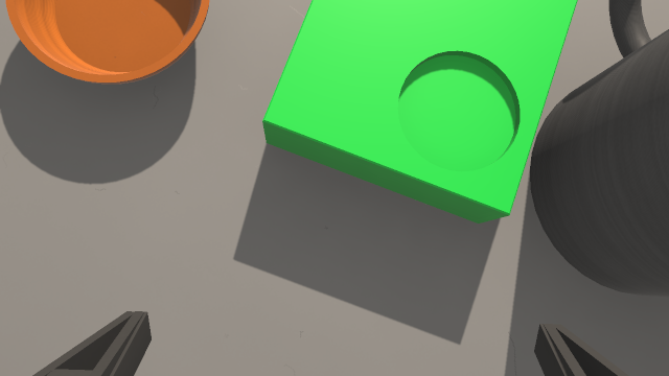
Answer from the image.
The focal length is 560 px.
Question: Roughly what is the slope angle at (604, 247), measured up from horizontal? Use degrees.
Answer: 90

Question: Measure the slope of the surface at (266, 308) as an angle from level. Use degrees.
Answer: 0

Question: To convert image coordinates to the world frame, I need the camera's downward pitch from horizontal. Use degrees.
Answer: 80

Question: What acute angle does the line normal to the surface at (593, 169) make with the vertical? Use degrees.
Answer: 90

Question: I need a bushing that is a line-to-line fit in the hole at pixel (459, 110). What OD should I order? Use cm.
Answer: 4

